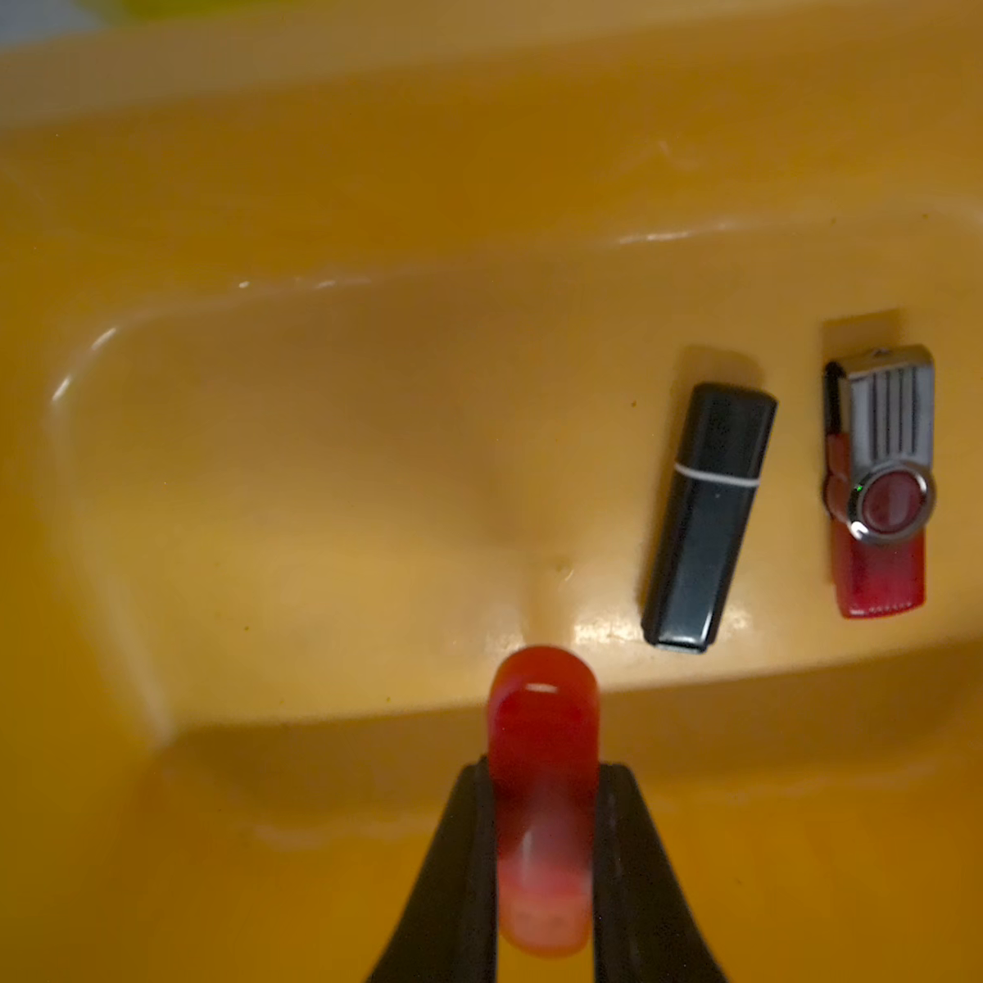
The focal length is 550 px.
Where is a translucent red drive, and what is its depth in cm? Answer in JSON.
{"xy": [543, 722], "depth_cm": 7.9}
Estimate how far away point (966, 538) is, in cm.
12.5
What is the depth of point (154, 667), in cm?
13.6
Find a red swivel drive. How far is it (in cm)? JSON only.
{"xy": [880, 485], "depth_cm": 11.2}
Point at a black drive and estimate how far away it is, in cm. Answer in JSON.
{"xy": [708, 518], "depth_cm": 11.5}
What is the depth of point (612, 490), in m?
0.123
